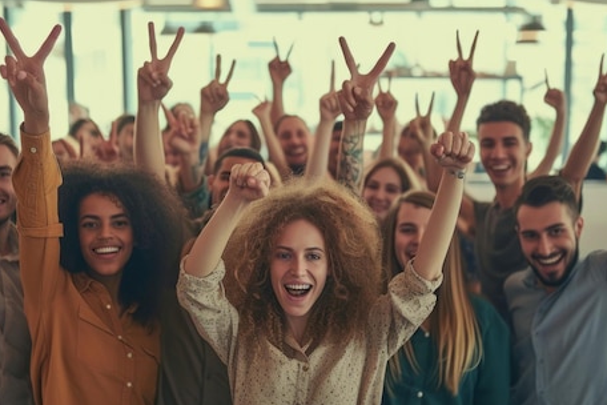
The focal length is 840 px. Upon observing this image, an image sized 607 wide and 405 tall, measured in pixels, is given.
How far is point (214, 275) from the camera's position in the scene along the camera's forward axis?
5.51ft

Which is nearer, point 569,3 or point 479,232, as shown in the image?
point 479,232

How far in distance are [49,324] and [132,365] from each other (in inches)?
8.2

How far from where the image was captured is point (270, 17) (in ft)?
34.4

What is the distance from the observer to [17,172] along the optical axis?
1.82m

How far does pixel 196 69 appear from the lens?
34.1ft

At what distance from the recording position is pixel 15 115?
10.6m

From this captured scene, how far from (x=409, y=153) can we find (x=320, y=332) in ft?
7.09

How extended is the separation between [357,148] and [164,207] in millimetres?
710

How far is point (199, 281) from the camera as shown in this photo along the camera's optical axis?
5.46 feet

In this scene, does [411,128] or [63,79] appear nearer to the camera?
[411,128]

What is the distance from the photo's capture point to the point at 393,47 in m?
2.25

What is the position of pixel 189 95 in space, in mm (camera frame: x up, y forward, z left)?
(1330, 10492, 1414)

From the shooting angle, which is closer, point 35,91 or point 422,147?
point 35,91

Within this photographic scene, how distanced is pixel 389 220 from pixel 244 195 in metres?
0.73

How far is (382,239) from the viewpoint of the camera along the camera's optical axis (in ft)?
6.81

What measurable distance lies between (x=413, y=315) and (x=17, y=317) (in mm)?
992

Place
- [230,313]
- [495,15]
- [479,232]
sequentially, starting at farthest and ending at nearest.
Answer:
1. [495,15]
2. [479,232]
3. [230,313]

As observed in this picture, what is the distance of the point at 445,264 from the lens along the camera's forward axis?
83.7 inches

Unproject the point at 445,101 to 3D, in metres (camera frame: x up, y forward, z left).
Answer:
(1.23, 10.41, -1.74)

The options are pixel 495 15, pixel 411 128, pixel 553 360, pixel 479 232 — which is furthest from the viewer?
pixel 495 15

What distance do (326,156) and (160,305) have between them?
0.90 metres

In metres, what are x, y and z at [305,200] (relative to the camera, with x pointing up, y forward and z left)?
(0.00, 1.85, 0.00)
